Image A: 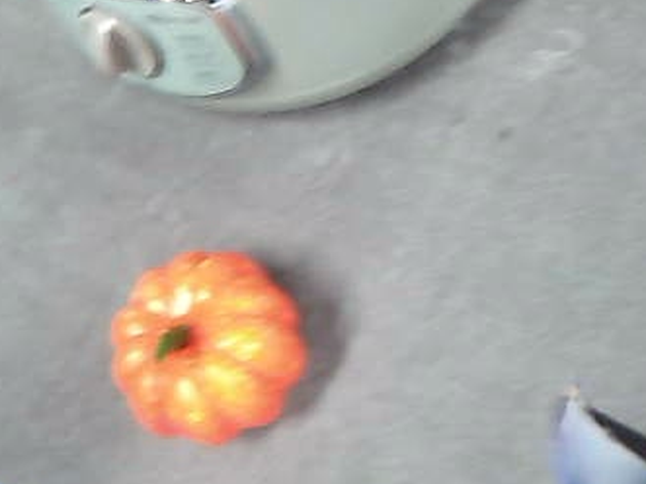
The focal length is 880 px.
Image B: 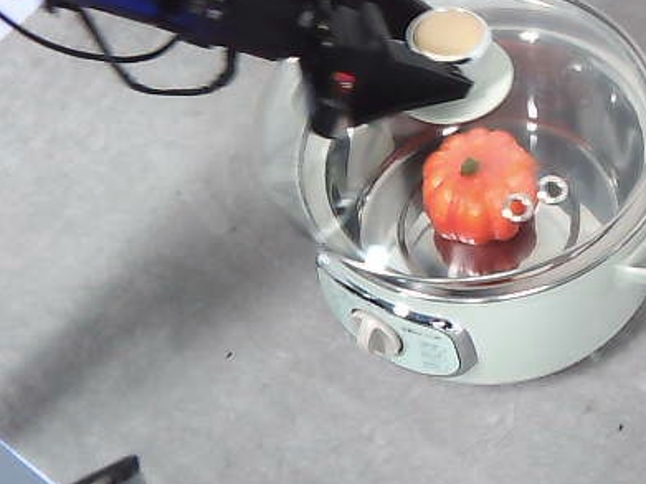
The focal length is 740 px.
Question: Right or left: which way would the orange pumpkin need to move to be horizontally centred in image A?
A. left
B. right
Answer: B

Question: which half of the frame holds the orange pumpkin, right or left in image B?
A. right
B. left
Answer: A

